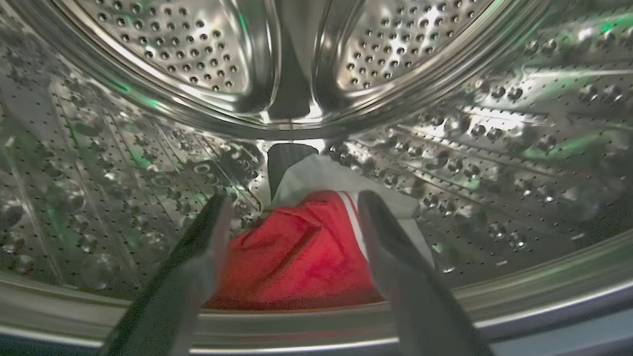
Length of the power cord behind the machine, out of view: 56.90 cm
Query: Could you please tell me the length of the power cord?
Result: 56.90 cm
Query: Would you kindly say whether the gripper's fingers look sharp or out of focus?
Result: Out of focus and blurry.
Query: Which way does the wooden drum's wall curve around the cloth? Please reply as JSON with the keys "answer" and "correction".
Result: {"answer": "It curves up on both the left and right sides of the cloth.", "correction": "The drum is shiny metal, not wooden."}
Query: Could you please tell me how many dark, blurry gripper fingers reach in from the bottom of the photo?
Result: There are two gripper fingers.
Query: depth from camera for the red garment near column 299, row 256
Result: I'd say 22.1 cm.
